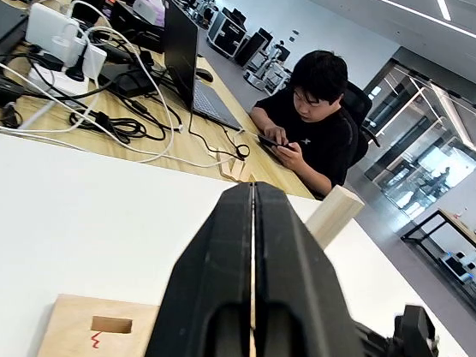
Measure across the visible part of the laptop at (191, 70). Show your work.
True size ≈ 41.9 cm
Edge pixels: (166, 11), (214, 122)
Size in the image = √((214 − 166)² + (122 − 11)²) = 121 px
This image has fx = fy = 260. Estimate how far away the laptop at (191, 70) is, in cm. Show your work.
Depth = focal length × true size / size in the image = 260 × 41.9 / 121 = 90.0 cm
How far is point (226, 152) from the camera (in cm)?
71.1
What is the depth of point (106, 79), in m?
0.612
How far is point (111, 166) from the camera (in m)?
0.428
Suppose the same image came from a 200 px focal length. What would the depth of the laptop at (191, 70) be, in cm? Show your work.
Depth = focal length × true size / size in the image = 200 × 41.9 / 121 = 69.3 cm
